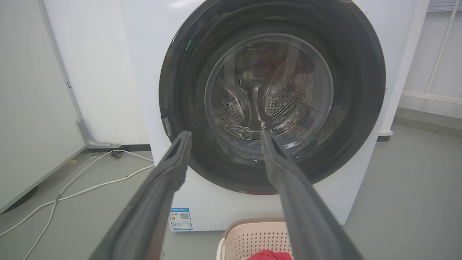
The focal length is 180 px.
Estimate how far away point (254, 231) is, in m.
0.520
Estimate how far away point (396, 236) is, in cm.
58.3
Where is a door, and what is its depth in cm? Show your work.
Pixel: (361, 90)
Endpoints: (158, 97), (383, 97)
Size in pixels = 383 - 158 = 225 px
Actual size ≈ 48.5 cm
Distance from the camera = focal length × actual size / size in pixels = 180 × 48.5 / 225 = 38.8 cm
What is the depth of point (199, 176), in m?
0.507
